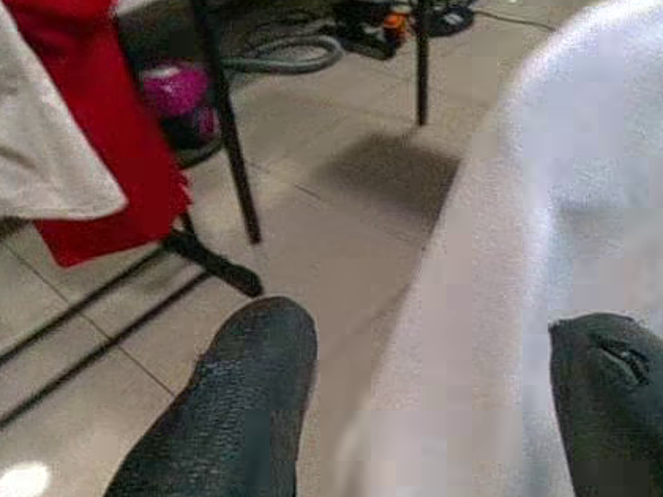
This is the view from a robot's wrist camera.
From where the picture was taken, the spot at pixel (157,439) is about 6.5 centimeters away.
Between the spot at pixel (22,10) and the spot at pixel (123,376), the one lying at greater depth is the spot at pixel (123,376).
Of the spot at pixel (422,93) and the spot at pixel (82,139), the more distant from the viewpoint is the spot at pixel (422,93).
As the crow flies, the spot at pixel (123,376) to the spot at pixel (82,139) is 42.0 centimeters.
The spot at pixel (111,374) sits 109.5 centimeters from the camera.
